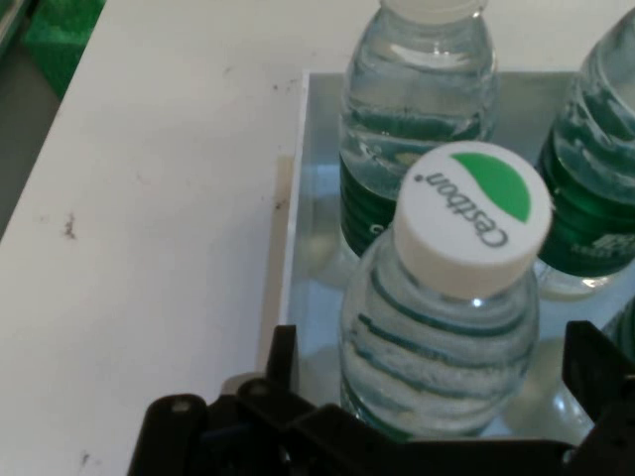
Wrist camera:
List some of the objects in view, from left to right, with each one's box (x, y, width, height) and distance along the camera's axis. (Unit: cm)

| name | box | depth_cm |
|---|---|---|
| green object | [23, 0, 82, 98] | 56.7 |
| white plastic tray | [280, 72, 355, 364] | 33.0 |
| clear plastic water bottle | [339, 142, 212, 297] | 14.6 |
| clear plastic water bottle | [340, 0, 158, 255] | 19.5 |
| green object | [340, 157, 56, 99] | 25.7 |
| green object | [451, 153, 80, 70] | 13.0 |
| clear plastic water bottle | [537, 10, 98, 288] | 22.8 |
| green object | [539, 134, 96, 143] | 25.4 |

